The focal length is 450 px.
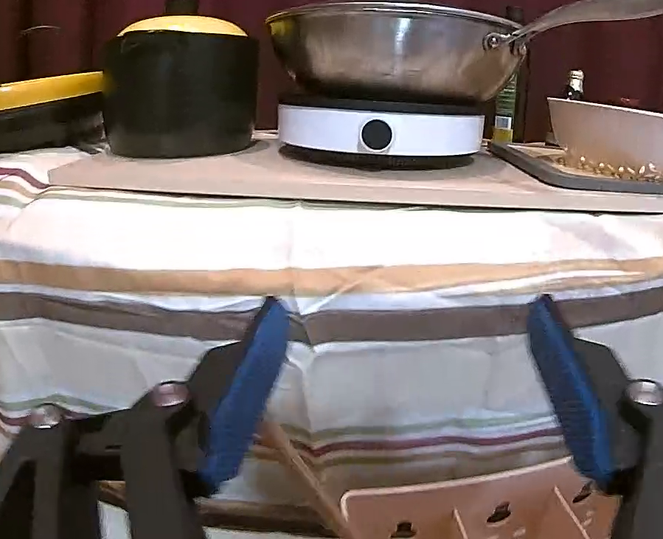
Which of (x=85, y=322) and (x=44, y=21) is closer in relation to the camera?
(x=85, y=322)

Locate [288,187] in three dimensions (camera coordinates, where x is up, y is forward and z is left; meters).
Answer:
(0.074, 0.415, 0.040)

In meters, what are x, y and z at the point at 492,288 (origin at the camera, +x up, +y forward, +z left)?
(-0.017, 0.345, -0.126)

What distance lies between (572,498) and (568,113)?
1.304 ft

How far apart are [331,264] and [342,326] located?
0.163ft

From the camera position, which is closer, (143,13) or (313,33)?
(313,33)

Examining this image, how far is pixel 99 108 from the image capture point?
56.1 cm

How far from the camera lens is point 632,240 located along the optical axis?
0.353 metres

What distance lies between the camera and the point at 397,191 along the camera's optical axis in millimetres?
405

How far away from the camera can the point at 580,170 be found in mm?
438

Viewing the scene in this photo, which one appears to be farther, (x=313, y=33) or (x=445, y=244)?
(x=313, y=33)

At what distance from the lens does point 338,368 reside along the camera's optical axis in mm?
374

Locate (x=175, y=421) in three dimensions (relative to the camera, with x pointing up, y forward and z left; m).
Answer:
(-0.031, 0.085, 0.032)

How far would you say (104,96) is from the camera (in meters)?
0.499

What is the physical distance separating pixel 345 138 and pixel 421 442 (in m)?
0.303

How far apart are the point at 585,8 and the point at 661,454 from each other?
1.281 ft

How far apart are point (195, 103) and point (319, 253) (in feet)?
0.865

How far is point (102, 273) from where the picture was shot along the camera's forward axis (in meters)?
0.364

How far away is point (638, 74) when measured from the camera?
72.1 cm

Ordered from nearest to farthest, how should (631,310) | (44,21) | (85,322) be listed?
(631,310) < (85,322) < (44,21)

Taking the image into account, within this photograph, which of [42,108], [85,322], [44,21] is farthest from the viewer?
[44,21]

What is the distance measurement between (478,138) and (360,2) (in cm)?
20.9

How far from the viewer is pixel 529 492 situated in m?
0.230
